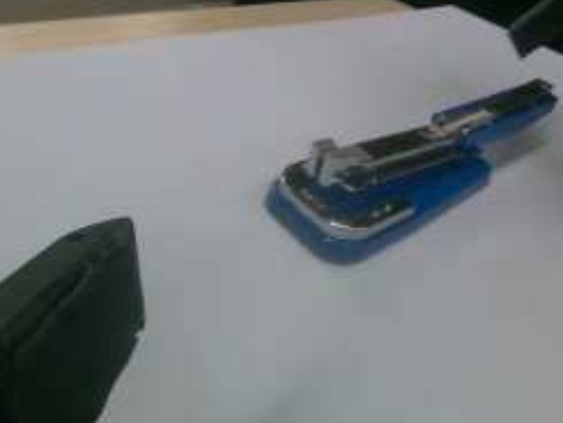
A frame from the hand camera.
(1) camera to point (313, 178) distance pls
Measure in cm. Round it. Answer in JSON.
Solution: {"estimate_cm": 23}
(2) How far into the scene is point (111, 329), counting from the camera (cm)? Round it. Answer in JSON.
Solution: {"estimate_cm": 8}
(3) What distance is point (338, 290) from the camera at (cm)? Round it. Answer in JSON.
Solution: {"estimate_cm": 20}
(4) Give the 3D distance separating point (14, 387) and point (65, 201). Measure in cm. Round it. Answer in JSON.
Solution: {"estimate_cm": 18}
